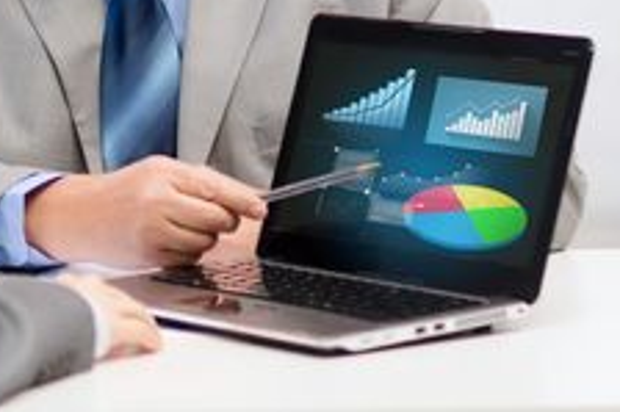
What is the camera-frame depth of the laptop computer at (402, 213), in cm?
214.8
